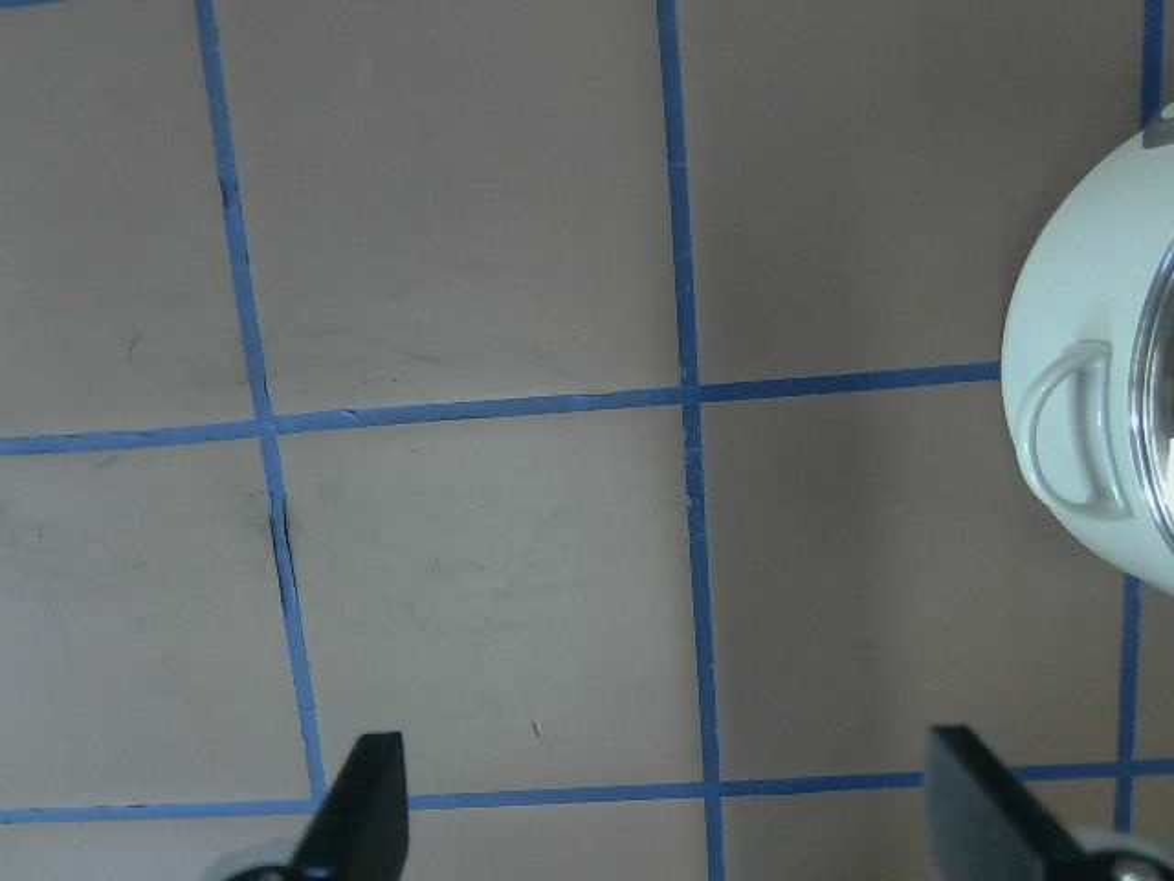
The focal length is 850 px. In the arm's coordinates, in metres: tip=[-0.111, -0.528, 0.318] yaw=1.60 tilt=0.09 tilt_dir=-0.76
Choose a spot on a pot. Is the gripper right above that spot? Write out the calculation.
Pot: at (1090, 316)
Going straight down, the gripper lands at: (649, 452)
Gap right in the image ≈ 0.179 m
Gap up in the image ≈ 0.076 m
Image right, in the arm's axes = (cos(yaw), sin(yaw)) = (cos(1.60), sin(1.60)) = (-0.029, 1.000)
Image up, in the arm's axes = (-sin(yaw), cos(yaw)) = (-1.000, -0.029)
Move = gap right * image right + gap up * image up = 0.179 * (-0.029, 1.000) + 0.076 * (-1.000, -0.029) = (-0.081, 0.177) m
Goal = tip + move = (-0.111, -0.528) + (-0.081, 0.177) = (-0.192, -0.351) m
Distance to move = sqrt((-0.081)^2 + 0.177^2) = 0.195 m
Lined up (within 0.02 m)? 0.195 >= 0.02, so no
